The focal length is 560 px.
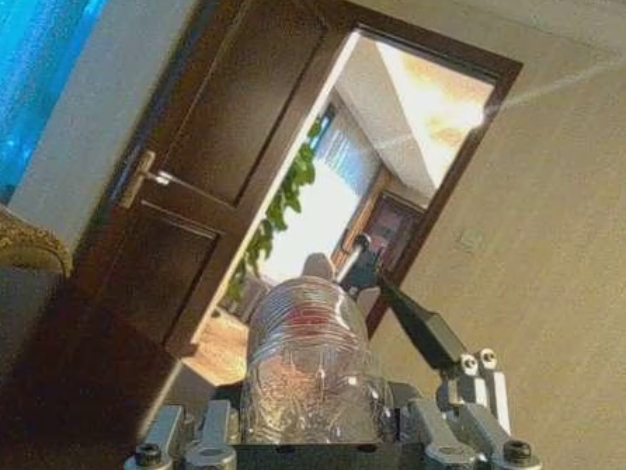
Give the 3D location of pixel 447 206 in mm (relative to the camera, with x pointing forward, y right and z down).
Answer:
(2475, 586, -120)

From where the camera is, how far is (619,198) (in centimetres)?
229.6

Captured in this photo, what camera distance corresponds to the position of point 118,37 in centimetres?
222.7

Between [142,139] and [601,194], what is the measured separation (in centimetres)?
184.8

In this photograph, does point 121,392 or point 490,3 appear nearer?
point 121,392

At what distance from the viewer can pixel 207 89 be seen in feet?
7.22

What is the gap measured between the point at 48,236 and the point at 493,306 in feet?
5.90

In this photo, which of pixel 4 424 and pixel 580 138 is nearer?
pixel 4 424

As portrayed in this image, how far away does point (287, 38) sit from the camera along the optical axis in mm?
2425

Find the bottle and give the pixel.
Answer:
(310, 361)

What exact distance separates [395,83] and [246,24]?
992 mm

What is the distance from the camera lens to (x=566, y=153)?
7.793ft

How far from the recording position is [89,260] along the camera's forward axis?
2.09 meters

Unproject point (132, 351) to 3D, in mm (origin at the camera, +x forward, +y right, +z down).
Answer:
(687, -231, 149)

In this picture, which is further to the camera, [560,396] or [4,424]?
[560,396]

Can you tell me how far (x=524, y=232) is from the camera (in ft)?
7.78

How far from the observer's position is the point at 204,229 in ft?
8.19

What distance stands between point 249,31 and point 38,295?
179.5 cm
